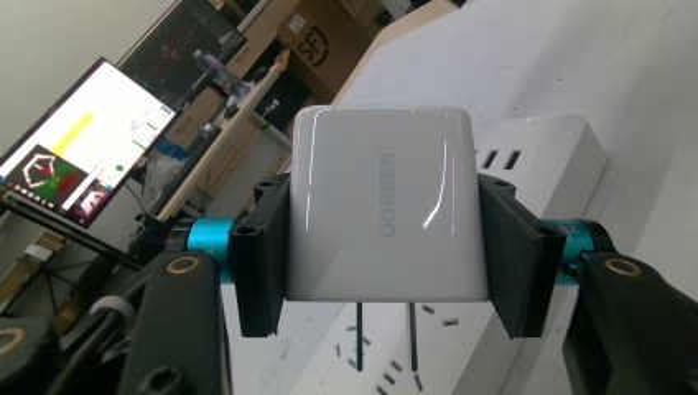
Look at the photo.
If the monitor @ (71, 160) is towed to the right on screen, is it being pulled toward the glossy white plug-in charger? Yes.
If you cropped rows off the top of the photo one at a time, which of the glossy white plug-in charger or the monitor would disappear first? The monitor.
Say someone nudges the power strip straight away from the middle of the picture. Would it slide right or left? Right.
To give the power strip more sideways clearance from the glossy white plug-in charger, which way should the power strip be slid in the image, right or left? Right.
